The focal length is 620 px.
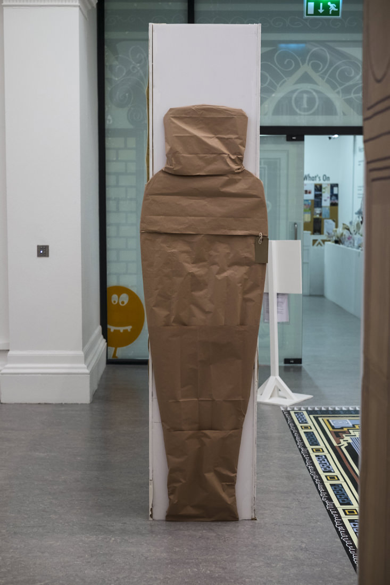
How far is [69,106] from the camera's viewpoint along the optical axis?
4293mm

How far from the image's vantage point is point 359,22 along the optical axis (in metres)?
5.43

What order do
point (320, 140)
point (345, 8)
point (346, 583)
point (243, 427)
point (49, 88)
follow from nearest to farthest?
point (346, 583) < point (243, 427) < point (49, 88) < point (345, 8) < point (320, 140)

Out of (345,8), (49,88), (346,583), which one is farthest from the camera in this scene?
(345,8)

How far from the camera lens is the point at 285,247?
452cm

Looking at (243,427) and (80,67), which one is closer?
(243,427)

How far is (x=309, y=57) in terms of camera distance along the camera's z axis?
212 inches

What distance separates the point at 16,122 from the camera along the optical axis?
14.0 ft

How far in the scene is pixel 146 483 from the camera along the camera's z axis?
9.93ft

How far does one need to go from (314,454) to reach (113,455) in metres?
1.11

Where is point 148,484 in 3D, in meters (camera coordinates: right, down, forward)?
(-0.23, 0.93, 3.02)

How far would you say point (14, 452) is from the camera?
3422mm

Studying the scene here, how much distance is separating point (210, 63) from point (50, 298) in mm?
2456

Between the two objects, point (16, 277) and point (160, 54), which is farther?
point (16, 277)

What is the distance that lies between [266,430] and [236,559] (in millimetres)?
1564

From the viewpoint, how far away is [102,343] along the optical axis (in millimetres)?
5379

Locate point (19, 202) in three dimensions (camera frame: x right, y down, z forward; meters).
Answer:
(-1.22, -0.62, 4.33)

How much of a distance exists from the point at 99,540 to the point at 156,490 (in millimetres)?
296

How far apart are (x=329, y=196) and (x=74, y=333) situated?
7.91 meters

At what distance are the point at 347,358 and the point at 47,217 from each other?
313cm

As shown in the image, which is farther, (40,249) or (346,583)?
(40,249)

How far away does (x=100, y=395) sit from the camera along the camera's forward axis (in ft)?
15.1

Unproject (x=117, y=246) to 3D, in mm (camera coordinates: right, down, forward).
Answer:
(-695, -415, 5602)
